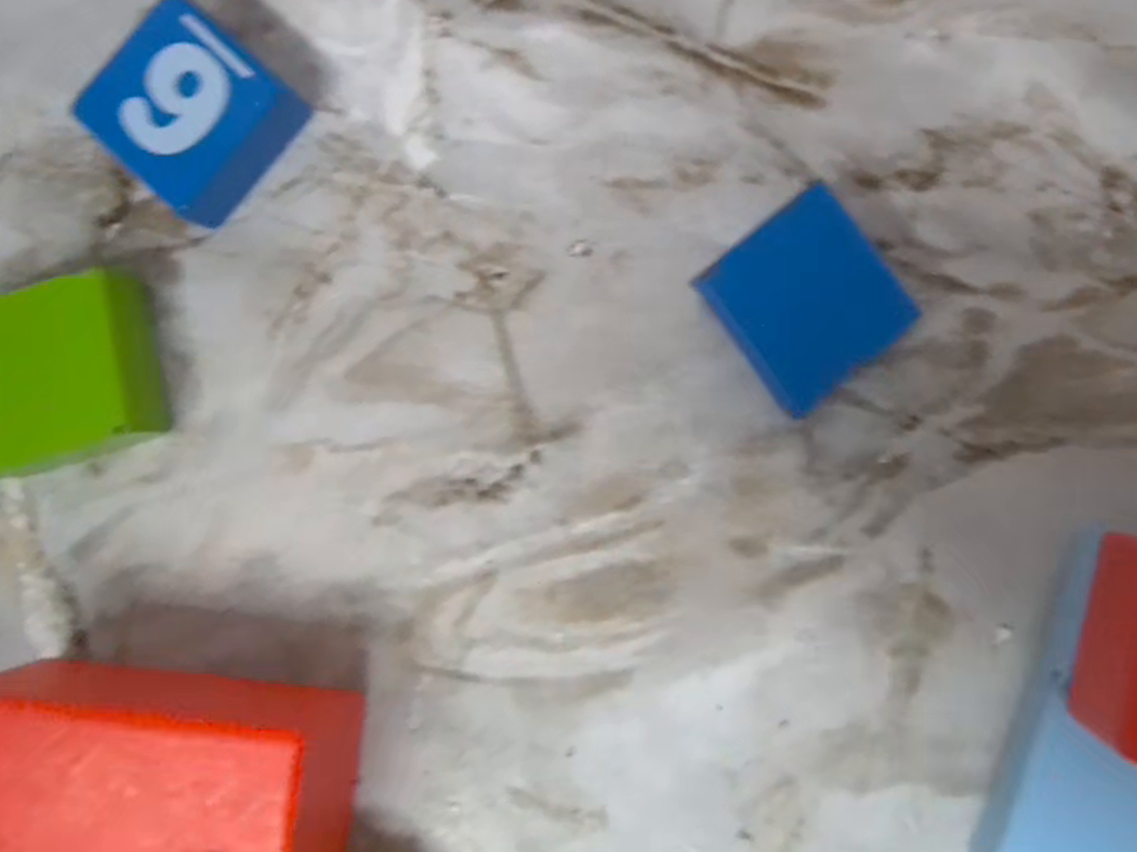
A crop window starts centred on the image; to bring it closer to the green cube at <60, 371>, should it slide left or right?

Left.

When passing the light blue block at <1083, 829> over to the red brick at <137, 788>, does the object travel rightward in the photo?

No.

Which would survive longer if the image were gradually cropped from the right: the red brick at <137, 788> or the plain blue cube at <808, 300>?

The red brick.

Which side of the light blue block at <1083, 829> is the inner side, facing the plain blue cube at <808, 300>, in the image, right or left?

Left.

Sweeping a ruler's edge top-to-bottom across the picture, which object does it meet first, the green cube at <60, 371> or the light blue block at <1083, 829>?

The green cube.

